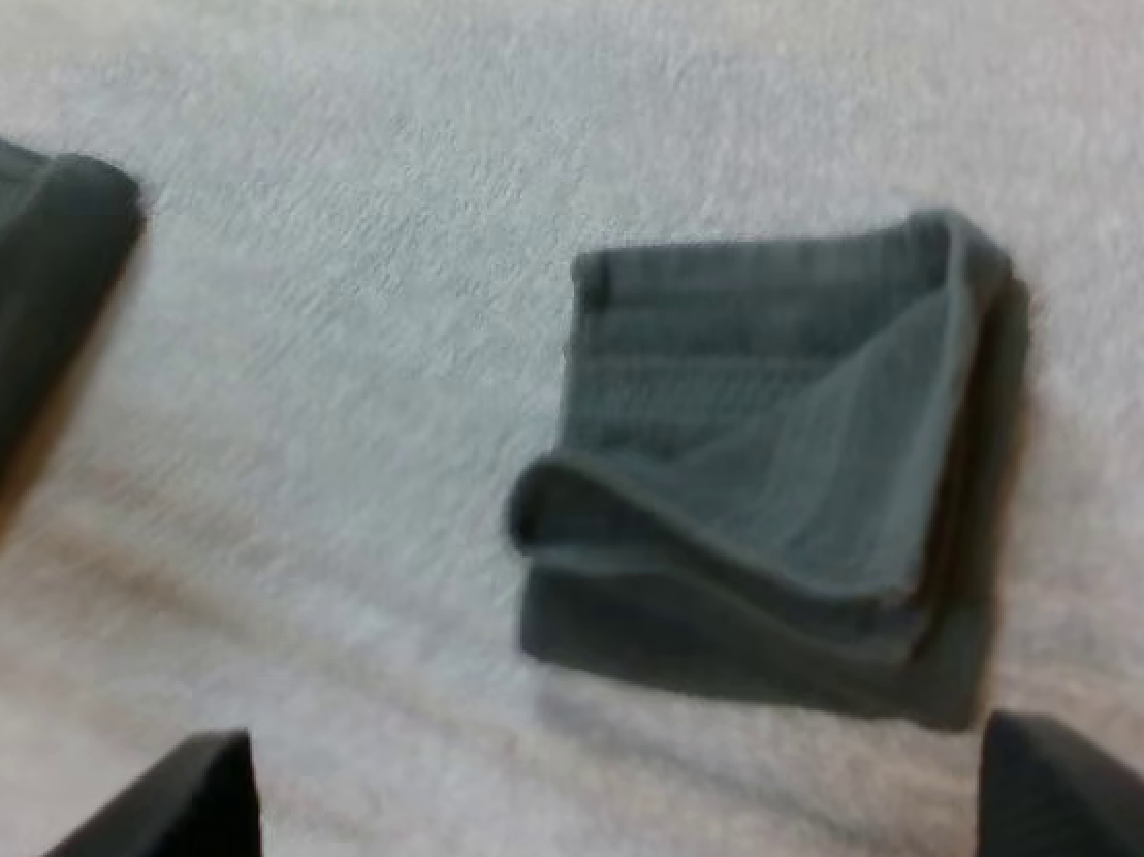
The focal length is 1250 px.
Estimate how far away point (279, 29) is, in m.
0.541
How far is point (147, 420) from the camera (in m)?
0.507
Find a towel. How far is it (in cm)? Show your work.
Position in the image: (754, 517)
Edge pixels: (730, 695), (797, 241)
Size in pixels = √((797 − 730)² + (695 − 241)²) = 459 px
Actual size ≈ 15.1 cm
Distance = focal length × actual size ÷ size in pixels = 1250 × 15.1 ÷ 459 = 41.1 cm
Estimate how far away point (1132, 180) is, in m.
0.389
